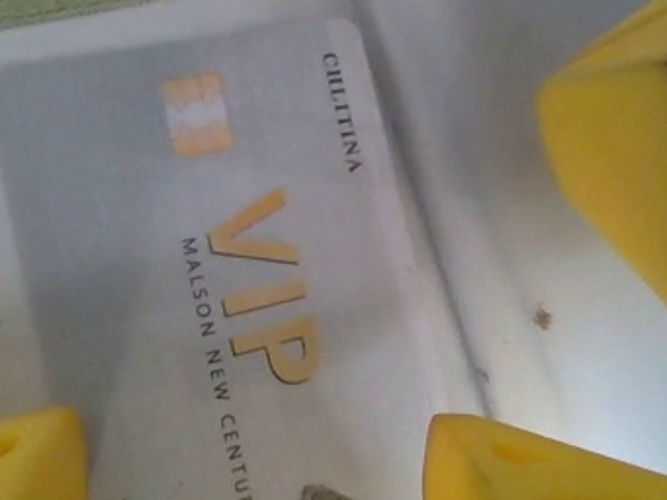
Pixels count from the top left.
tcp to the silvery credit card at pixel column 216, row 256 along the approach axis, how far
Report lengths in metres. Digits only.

0.021

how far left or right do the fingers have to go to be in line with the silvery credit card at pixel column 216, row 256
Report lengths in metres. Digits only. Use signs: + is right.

-0.005

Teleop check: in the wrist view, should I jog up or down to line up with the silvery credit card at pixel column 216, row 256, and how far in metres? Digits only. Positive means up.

0.015

